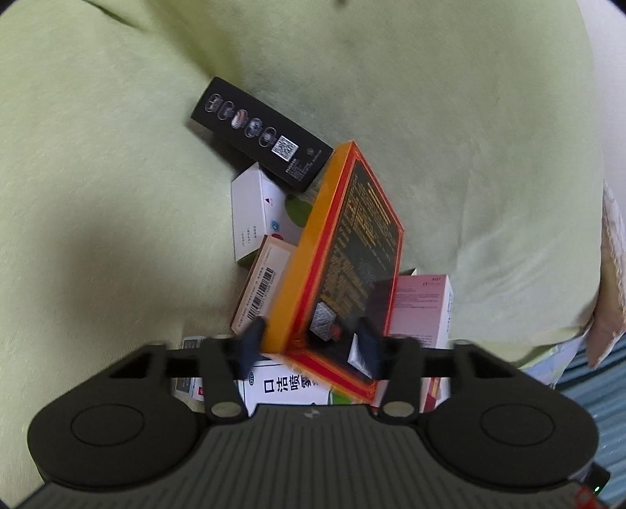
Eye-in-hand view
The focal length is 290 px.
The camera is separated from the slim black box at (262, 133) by 8 inches.
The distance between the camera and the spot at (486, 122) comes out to 9 inches.
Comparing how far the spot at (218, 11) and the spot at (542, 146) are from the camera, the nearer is the spot at (218, 11).
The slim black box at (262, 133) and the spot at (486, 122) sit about 8 inches from each other.
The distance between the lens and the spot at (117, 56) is 7 inches.
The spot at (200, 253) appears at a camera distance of 8 inches.
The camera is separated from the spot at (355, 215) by 7 inches.
